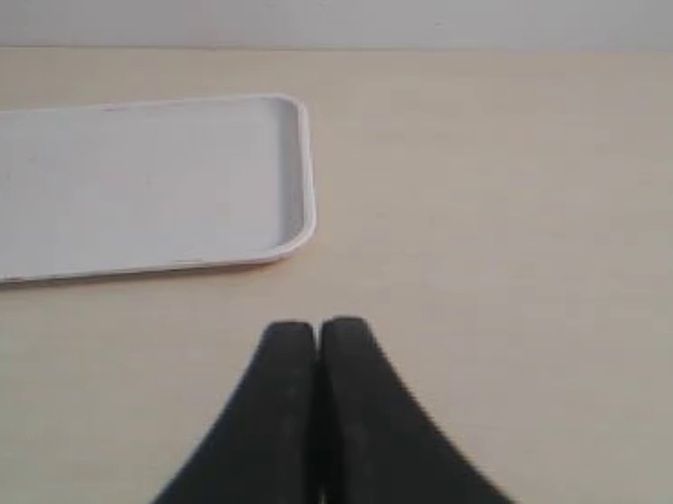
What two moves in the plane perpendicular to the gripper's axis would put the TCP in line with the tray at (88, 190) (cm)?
left by 12.7 cm / down by 14.9 cm
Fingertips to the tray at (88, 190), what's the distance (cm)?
around 45.0 cm
